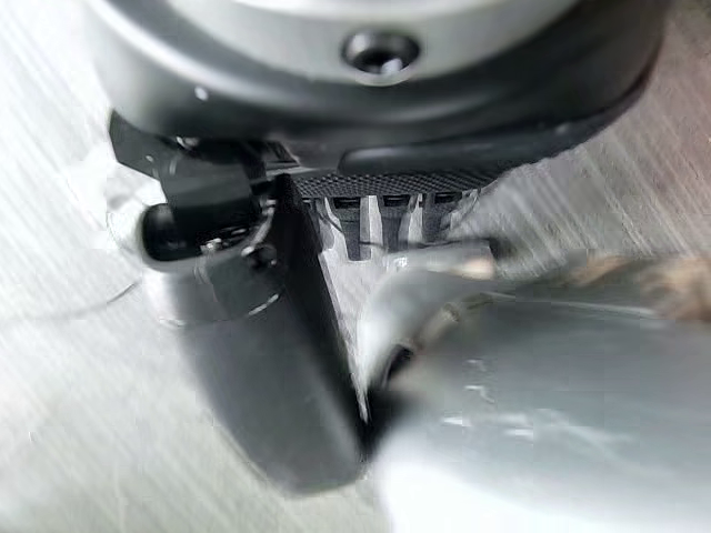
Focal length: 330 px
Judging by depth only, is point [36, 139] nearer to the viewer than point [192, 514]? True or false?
True.
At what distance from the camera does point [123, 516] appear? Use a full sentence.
The camera sees point [123, 516] at a depth of 794 millimetres.
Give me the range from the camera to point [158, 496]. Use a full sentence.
In camera coordinates, point [158, 496] has a depth of 763 millimetres.
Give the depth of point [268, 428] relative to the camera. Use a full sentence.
Judging by eye, point [268, 428] is 76 millimetres from the camera.
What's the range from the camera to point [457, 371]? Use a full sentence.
Point [457, 371] appears at a camera distance of 93 millimetres.
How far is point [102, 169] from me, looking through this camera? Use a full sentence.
In camera coordinates, point [102, 169] has a depth of 621 millimetres.
